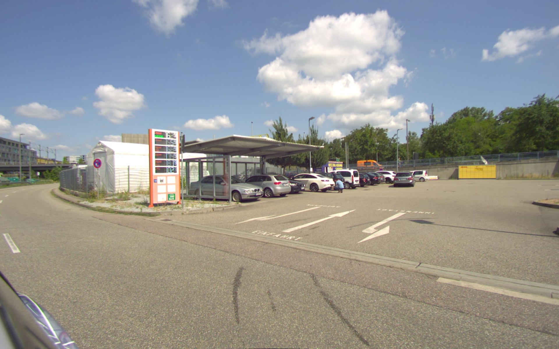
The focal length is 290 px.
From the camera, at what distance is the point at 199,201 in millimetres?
15756

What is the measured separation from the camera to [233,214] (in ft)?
38.0

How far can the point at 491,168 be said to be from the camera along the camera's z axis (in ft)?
135

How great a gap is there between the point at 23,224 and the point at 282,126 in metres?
22.5

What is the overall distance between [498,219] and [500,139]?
73.5 m

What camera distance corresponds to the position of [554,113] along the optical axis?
39.6 metres

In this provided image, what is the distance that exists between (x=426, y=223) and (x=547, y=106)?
155ft

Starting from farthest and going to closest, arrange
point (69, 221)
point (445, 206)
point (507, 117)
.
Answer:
point (507, 117), point (445, 206), point (69, 221)

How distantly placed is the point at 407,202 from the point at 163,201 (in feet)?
37.3

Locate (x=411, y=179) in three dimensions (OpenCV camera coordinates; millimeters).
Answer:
(13054, 529, 27722)

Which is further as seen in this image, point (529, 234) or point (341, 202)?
point (341, 202)

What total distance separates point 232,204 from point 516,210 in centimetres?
1119

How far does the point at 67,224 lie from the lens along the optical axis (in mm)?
9842

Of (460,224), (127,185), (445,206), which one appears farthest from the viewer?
(127,185)

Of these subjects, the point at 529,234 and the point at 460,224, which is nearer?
the point at 529,234

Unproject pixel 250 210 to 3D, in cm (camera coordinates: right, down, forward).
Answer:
(-107, 158, 1266)

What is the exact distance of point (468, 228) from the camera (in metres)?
7.45

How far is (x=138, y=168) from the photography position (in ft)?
71.2

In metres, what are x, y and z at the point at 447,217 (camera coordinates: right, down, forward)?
(5.49, 1.36, 9.28)

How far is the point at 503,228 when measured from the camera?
732cm

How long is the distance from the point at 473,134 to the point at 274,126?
232 ft

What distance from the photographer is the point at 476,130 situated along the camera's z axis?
76.9m

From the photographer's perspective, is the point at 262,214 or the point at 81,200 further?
the point at 81,200
